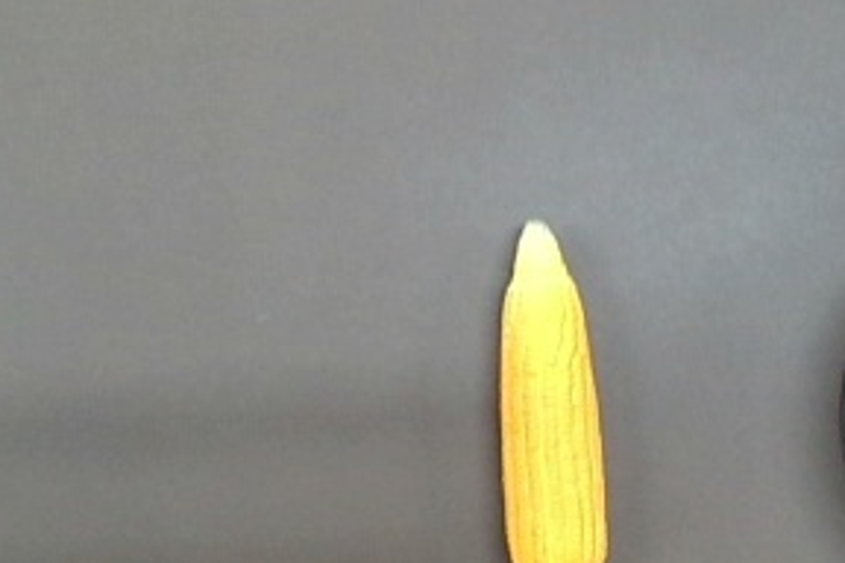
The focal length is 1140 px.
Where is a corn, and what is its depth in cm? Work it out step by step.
Pixel: (547, 379)
Opposite edges: (501, 431), (598, 424)
Size in the image = √((598 − 501)² + (431 − 424)²) = 97 px
Physical size ≈ 4.7 cm
Depth = focal length × physical size ÷ size in the image = 1140 × 4.7 ÷ 97 = 55.2 cm
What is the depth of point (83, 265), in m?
0.589
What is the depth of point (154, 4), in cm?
57.2
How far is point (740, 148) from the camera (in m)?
0.574
